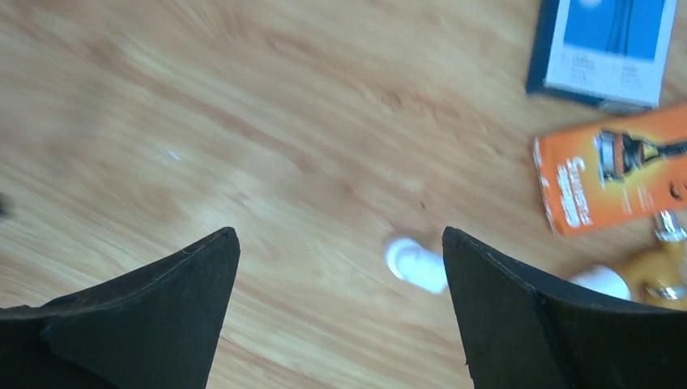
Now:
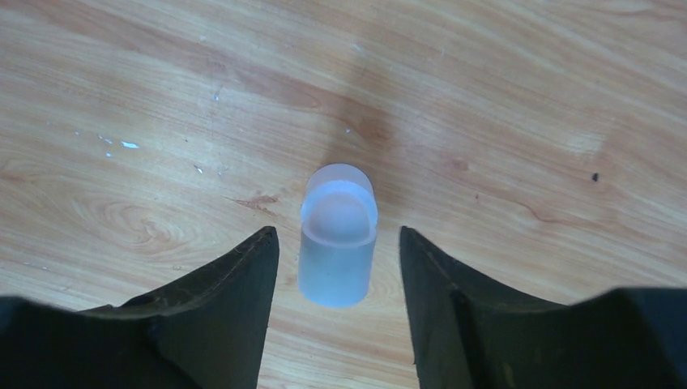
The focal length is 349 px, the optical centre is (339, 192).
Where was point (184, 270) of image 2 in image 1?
[184, 234]
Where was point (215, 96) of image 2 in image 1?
[227, 138]
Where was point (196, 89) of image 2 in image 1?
[219, 133]
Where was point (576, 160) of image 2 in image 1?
[412, 194]
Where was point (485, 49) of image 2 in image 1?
[363, 133]
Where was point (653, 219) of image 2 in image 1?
hidden
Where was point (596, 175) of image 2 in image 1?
[423, 204]
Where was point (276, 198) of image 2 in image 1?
[248, 196]
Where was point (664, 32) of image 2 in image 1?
[446, 136]
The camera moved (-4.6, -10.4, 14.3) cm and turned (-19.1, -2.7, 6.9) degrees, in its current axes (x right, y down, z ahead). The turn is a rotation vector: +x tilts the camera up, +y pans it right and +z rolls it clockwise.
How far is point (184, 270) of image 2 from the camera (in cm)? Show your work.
Same point in image 1: (184, 234)
Lens distortion: small
With the camera's turn undone = (184, 234) rotated by (19.1, 2.7, -6.9) degrees = (201, 134)
Parallax in y = 134 − 270 = -136 px
Pixels from centre = 134 − 192 = -58 px
Depth = (focal length × move down − pixels from centre × move ahead) / parallax = (349 × (-10.4) − (-58) × 14.3) / (-136) = (-3629.6 − (-829.4)) / (-136) = -2800.2 / (-136) = 20.6 cm
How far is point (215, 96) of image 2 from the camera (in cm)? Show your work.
Same point in image 1: (227, 138)
Lens distortion: small
With the camera's turn undone = (227, 138) rotated by (19.1, 2.7, -6.9) degrees = (220, 25)
Parallax in y = 25 − 96 = -71 px
Pixels from centre = 25 − 192 = -167 px
Depth = (focal length × move down − pixels from centre × move ahead) / parallax = (349 × (-10.4) − (-167) × 14.3) / (-71) = (-3629.6 − (-2388.1)) / (-71) = -1241.5 / (-71) = 17.5 cm
